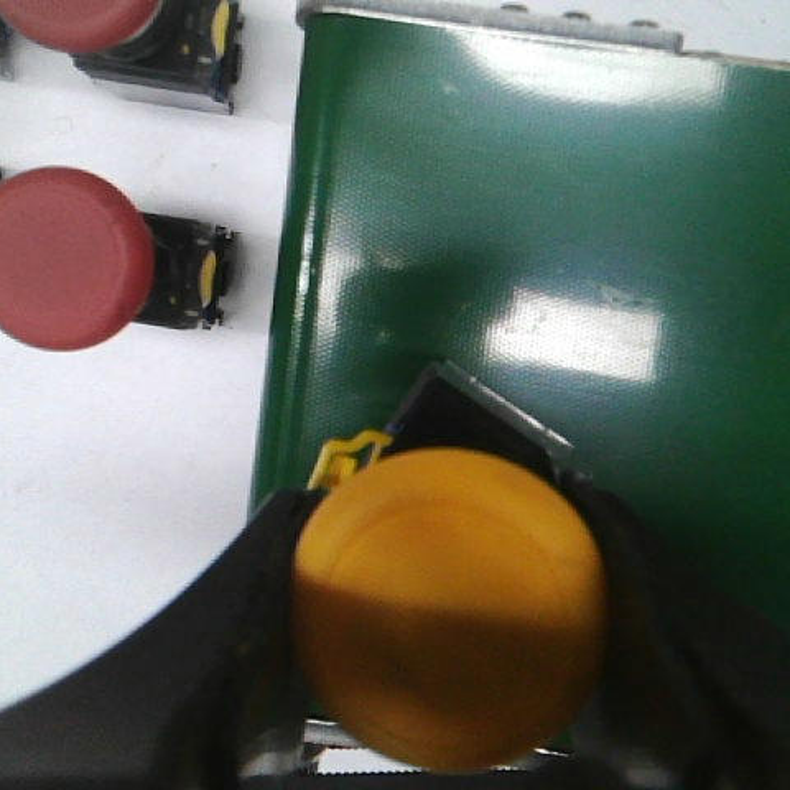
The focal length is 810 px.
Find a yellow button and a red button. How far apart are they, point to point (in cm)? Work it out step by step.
Yellow button: pixel (451, 591), depth ~ 9.6 cm
Red button: pixel (60, 247), depth ~ 16.6 cm
Gap in the image plane ~ 9.3 cm
Depth gap = 16.6 - 9.6 = 7.0 cm
Straight-line distance = sqrt(gap in the image plane**2 + depth gap**2) = sqrt(9.3**2 + 7.0**2) = 11.6 cm
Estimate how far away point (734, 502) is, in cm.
17.4
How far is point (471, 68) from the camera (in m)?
0.168
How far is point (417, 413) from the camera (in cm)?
15.2
